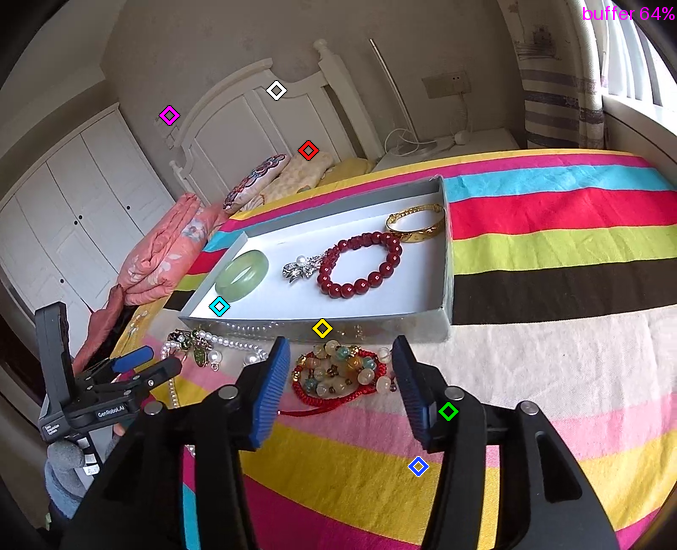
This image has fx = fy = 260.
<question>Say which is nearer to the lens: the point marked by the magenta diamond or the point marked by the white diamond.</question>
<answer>point marked by the white diamond</answer>
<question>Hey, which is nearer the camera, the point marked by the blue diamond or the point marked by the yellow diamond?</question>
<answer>point marked by the blue diamond</answer>
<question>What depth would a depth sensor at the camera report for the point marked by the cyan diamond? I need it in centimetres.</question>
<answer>30.0</answer>
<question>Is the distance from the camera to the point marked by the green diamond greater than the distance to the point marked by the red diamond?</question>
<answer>no</answer>
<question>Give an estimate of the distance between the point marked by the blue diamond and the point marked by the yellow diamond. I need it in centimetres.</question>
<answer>10.4</answer>
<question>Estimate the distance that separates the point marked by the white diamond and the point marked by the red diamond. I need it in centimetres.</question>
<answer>33.9</answer>
